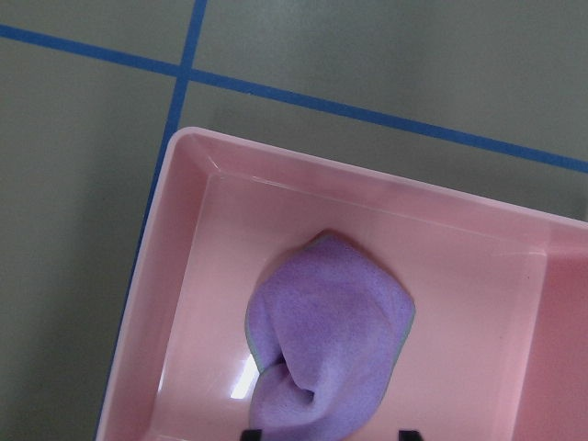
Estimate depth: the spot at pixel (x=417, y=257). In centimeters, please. 36.1 centimeters.
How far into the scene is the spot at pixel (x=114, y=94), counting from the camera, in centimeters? 35.3 centimeters.
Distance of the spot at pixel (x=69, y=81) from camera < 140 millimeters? No.
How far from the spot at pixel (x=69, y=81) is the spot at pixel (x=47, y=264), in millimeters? 152 millimeters.
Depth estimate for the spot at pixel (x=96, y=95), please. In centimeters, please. 35.2 centimeters.
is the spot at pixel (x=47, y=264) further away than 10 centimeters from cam Yes.
